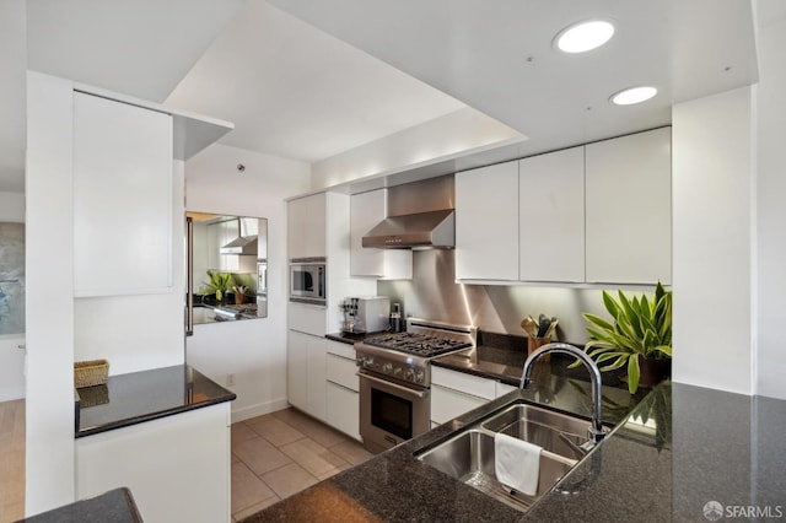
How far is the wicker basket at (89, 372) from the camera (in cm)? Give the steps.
Edge pixels: (74, 374), (108, 374)
True size ≈ 17.7 cm
Size in pixels = 108 − 74 = 34 px
Focal length ≈ 380 px
Distance = focal length × true size / size in pixels = 380 × 17.7 / 34 = 197.8 cm
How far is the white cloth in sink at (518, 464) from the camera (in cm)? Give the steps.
Edge pixels: (495, 433), (535, 495)
True size ≈ 25.5 cm
Size in pixels = √((535 − 495)² + (495 − 433)²) = 74 px
Distance = focal length × true size / size in pixels = 380 × 25.5 / 74 = 130.9 cm
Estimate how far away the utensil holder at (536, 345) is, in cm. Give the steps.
Edge pixels: (541, 337), (541, 361)
True size ≈ 15.6 cm
Size in pixels = 361 − 337 = 24 px
Distance = focal length × true size / size in pixels = 380 × 15.6 / 24 = 247.0 cm
